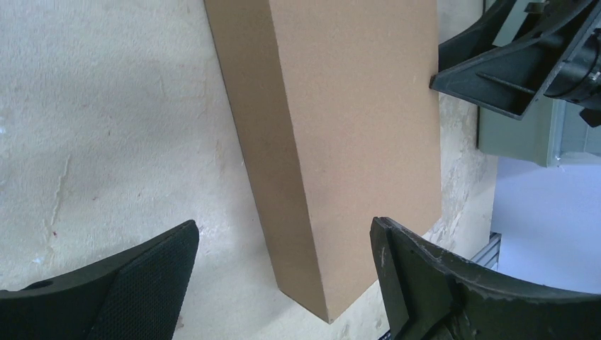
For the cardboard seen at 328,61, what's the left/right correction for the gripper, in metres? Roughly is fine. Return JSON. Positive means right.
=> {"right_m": 0.02}
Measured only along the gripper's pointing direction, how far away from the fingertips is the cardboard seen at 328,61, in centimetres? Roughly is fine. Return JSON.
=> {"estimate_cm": 9}
